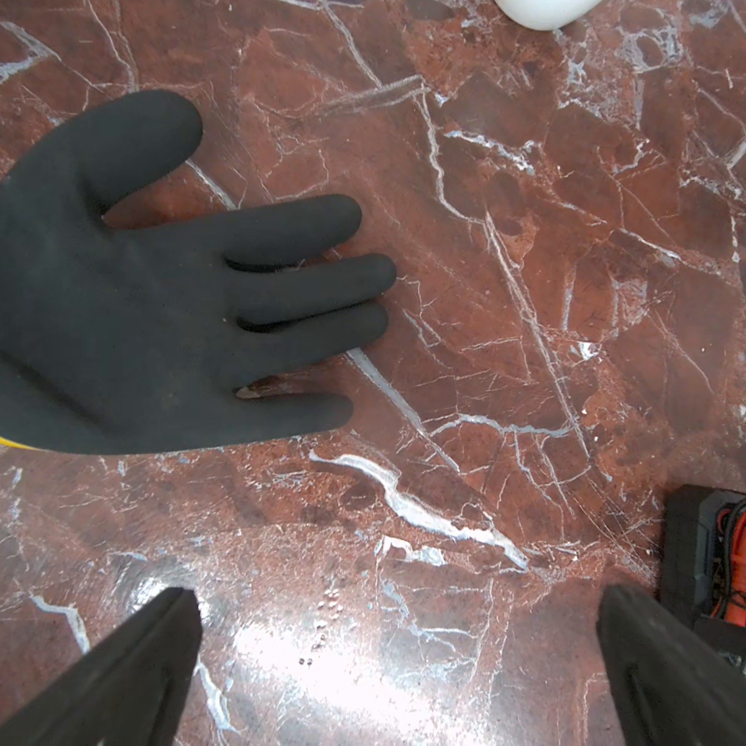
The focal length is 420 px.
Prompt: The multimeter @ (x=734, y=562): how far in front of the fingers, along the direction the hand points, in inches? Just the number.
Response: 3.0

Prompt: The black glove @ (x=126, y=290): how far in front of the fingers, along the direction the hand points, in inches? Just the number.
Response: 3.9

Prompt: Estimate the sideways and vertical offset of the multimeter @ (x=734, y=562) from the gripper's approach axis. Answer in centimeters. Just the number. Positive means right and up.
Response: +16.1, -7.9

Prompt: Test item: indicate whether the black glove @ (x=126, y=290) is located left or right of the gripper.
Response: left

